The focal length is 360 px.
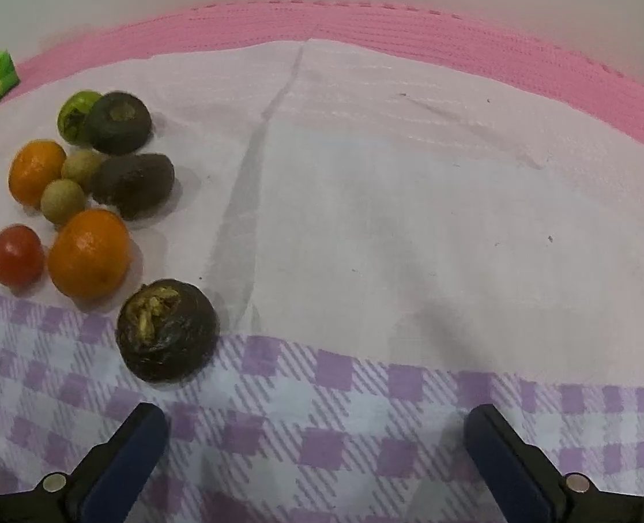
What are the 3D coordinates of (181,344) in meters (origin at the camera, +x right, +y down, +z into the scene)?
(-0.045, 0.026, 0.104)

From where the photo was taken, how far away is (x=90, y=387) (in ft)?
0.356

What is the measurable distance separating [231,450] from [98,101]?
20.0 cm

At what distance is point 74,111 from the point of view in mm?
168

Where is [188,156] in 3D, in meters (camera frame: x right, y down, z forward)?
(-0.070, -0.058, 0.175)

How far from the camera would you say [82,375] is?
111 millimetres

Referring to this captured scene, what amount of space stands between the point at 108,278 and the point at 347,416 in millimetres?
102

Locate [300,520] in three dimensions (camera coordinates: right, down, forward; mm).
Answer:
(-6, 78, 87)

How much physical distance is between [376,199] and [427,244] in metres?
0.031

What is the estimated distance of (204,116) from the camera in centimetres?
19.7

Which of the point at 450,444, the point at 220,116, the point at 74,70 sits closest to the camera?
the point at 450,444

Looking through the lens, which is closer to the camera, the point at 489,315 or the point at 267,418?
the point at 267,418

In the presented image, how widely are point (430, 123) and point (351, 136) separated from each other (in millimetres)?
52

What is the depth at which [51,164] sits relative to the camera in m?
0.151

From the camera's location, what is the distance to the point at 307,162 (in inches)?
6.64

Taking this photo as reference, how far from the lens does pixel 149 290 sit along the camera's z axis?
0.110 meters

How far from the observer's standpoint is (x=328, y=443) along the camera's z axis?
0.101 meters

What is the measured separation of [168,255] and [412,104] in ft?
0.551

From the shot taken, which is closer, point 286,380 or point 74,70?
point 286,380

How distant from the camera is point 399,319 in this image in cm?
12.5

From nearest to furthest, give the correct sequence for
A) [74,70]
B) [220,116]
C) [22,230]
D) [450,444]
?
[450,444], [22,230], [220,116], [74,70]

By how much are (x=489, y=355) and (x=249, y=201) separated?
0.118 m

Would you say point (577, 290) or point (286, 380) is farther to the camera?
point (577, 290)
